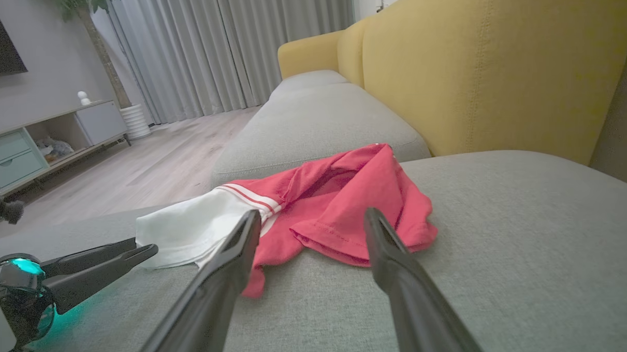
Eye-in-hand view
camera range to the spot at pixel x=539, y=113 (cm): 47.7
the spot at pixel x=475, y=276 compared to the spot at pixel x=411, y=141, nearer: spot at pixel x=475, y=276
the spot at pixel x=223, y=130 camera distance (cm): 254.8
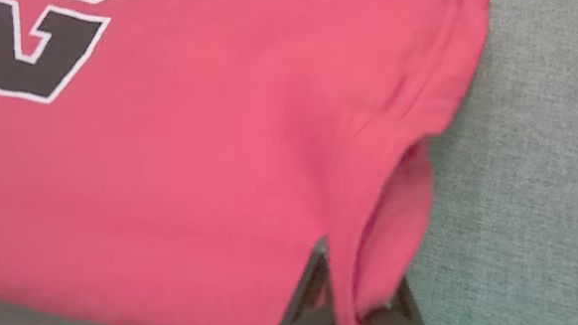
camera range to the spot at pixel x=448, y=188 (cm): 16.0
the spot at pixel x=131, y=227 camera distance (cm): 14.9
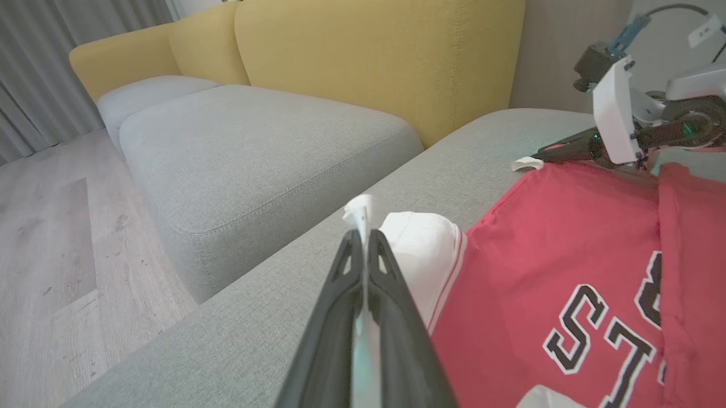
camera range to the spot at pixel x=135, y=274 (cm): 83.8
the spot at pixel x=658, y=186 camera distance (cm): 25.6
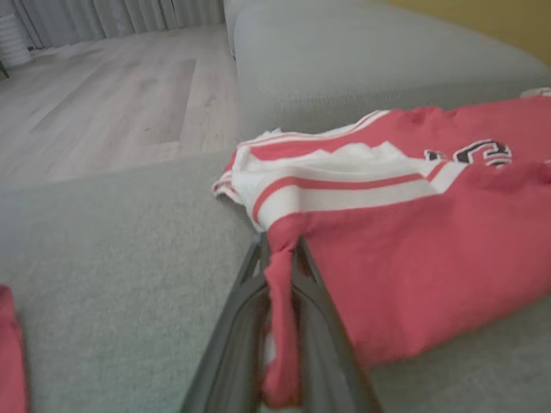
camera range to the spot at pixel x=35, y=73 (cm): 202.8
the spot at pixel x=427, y=284 camera distance (cm): 11.6
